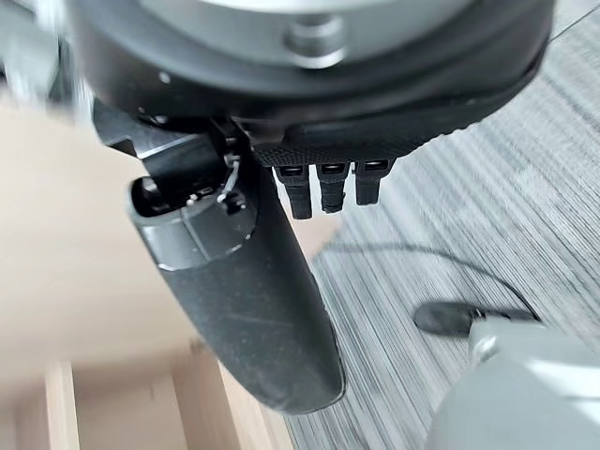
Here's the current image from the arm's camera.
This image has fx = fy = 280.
(1) How far is the spot at pixel (x=174, y=331) from me, looking through this camera? Tell me briefly.
Solution: Approximately 20.4 in.
(2) Find out if the spot at pixel (x=153, y=393) is farther than 10 in from the camera
Solution: yes
(3) Which of the two, the spot at pixel (x=333, y=430) or the spot at pixel (x=22, y=218), is further from the camera? Answer in a sentence.
Solution: My answer is the spot at pixel (x=333, y=430).
(4) Where along the depth axis is the spot at pixel (x=461, y=139), counting from the camera? Answer in a sentence.
Solution: The camera is 22.3 in from the spot at pixel (x=461, y=139).
(5) How far away from the viewer does the spot at pixel (x=406, y=337) sit? Answer in a sentence.
Solution: It's 22.4 in away.
(6) From the camera, how far is the spot at pixel (x=531, y=194)? Answer in a sentence.
Solution: Its depth is about 19.2 in.
